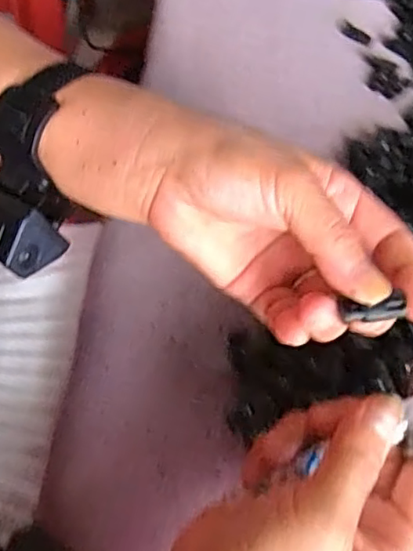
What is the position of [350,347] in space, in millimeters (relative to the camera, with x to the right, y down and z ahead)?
(84, 38, 363)

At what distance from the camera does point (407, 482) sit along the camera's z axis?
27.0 centimetres

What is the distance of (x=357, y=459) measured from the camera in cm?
24.9

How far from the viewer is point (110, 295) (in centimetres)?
38.9

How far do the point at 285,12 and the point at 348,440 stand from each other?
42.6 cm

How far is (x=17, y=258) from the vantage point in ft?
0.948

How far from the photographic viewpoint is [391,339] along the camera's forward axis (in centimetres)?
35.6

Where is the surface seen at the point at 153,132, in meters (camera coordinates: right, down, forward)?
(-0.024, -0.065, 0.258)

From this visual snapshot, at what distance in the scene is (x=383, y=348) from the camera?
14.05 inches

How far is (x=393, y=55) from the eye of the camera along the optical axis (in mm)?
520

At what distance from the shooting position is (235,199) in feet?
0.806

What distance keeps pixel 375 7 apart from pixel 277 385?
40.8cm

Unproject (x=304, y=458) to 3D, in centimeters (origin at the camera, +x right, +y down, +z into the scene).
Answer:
(4.2, 7.5, 27.7)

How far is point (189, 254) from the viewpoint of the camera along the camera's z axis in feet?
0.888
